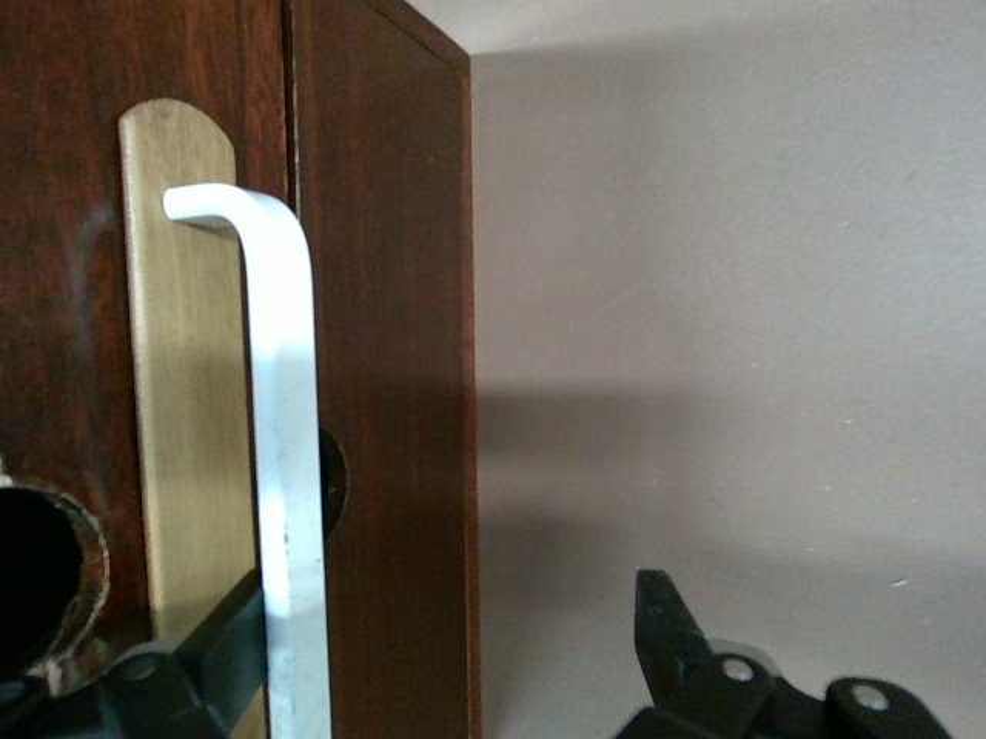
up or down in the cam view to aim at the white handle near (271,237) up
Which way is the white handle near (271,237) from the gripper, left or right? left
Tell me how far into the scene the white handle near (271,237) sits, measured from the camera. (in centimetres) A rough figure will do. 12 cm
